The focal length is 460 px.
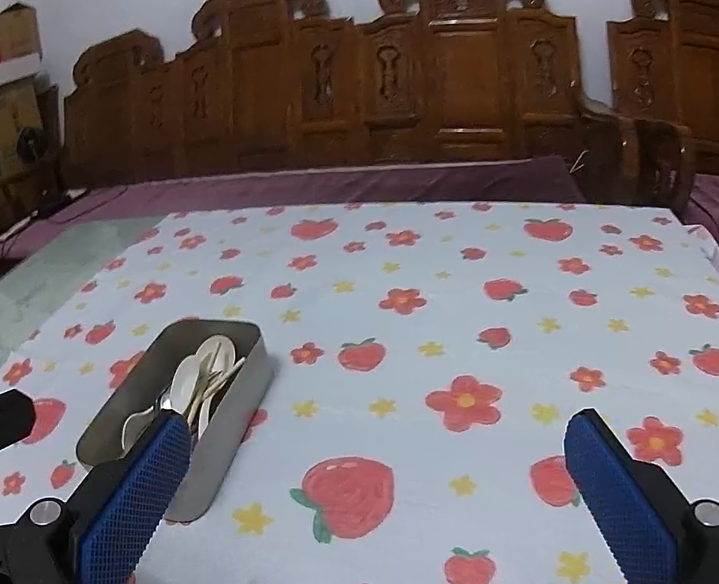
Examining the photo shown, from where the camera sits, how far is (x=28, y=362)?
53.6cm

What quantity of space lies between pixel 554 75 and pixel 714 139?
1.895ft

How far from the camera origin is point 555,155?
127.0cm

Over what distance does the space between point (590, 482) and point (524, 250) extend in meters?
0.573

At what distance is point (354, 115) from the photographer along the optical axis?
55.35 inches

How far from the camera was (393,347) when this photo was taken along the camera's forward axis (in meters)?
0.489

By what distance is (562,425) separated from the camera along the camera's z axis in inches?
14.27

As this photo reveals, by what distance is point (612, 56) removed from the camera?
1.130 m

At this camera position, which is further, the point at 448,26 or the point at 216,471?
the point at 448,26

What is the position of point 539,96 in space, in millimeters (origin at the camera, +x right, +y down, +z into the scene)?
(537, -590, 1231)

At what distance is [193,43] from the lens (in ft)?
4.846

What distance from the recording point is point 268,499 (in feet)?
1.123

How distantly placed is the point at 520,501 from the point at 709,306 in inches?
14.73

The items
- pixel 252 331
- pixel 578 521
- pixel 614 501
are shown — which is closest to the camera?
pixel 614 501

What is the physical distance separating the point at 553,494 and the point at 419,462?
0.112m

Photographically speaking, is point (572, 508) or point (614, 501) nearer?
point (614, 501)

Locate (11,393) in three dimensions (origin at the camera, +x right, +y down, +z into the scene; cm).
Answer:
(-12.7, 3.7, 13.1)

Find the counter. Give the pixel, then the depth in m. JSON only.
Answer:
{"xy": [530, 353], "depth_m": 0.450}
